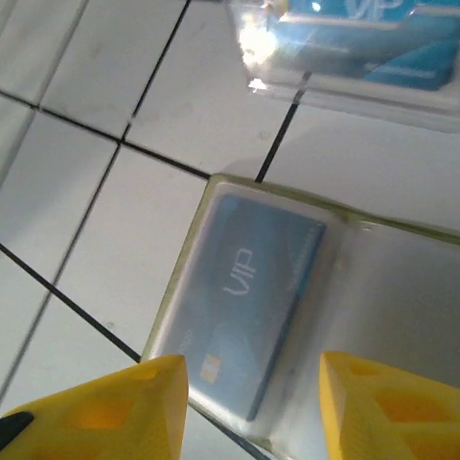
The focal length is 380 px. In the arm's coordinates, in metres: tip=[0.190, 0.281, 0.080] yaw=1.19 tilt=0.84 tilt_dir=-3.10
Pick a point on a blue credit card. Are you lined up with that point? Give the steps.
Blue credit card: pixel (241, 291)
Where the gripper would land if it went straight down: (316, 362)
Error right in the image ~ -0.030 m
Error up in the image ~ 0.029 m
Image right, in the arm's axes = (cos(yaw), sin(yaw)) = (cos(1.19), sin(1.19)) = (0.372, 0.928)
Image up, in the arm's axes = (-sin(yaw), cos(yaw)) = (-0.928, 0.372)
Move = error right * image right + error up * image up = -0.030 * (0.372, 0.928) + 0.029 * (-0.928, 0.372) = (-0.038, -0.017) m
New position = tip + move = (0.190, 0.281) + (-0.038, -0.017) = (0.152, 0.264) m
Distance to move = sqrt((-0.038)**2 + (-0.017)**2) = 0.042 m
Lined up (within 0.02 m)? 0.042 >= 0.02, so no
